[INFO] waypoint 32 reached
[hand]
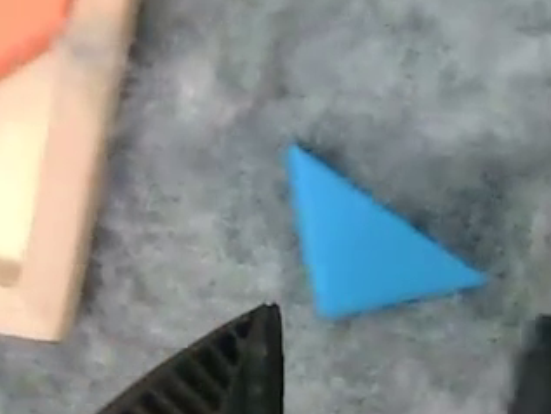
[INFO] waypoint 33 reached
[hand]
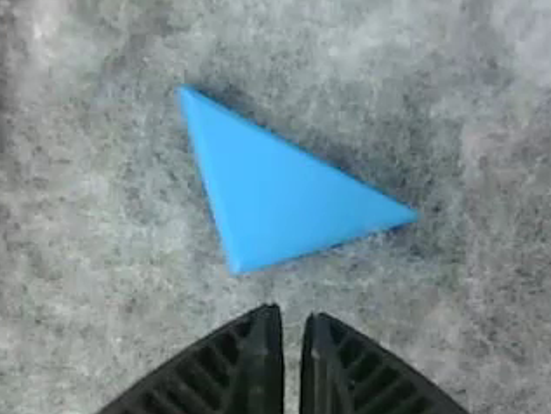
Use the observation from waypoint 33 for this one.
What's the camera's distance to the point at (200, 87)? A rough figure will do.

From where the picture was taken, the point at (200, 87) is about 14 cm away.

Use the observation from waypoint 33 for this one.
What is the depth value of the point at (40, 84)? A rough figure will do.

Seen from the camera, the point at (40, 84) lies at a depth of 14 cm.

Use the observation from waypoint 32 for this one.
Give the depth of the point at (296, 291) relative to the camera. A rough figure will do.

The point at (296, 291) is at a depth of 16 cm.

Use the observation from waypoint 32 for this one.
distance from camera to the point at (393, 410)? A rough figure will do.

The z-distance from the camera to the point at (393, 410) is 16 cm.

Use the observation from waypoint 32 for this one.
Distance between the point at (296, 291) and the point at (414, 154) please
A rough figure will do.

The estimated distance from the point at (414, 154) to the point at (296, 291) is 4 cm.

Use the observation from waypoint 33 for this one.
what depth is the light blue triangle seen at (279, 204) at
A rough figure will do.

Along the camera's viewing axis, the light blue triangle seen at (279, 204) is 14 cm out.

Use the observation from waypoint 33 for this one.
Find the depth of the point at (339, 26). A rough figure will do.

The point at (339, 26) sits 14 cm from the camera.

